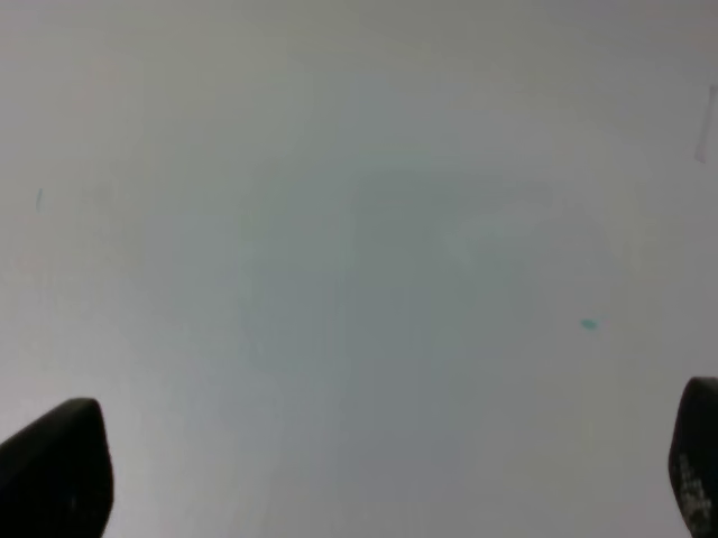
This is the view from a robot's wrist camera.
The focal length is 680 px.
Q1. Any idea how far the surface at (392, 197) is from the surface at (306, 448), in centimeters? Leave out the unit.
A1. 17.4

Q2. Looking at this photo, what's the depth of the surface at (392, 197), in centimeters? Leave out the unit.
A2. 44.7

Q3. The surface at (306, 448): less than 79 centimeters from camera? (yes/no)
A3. Yes

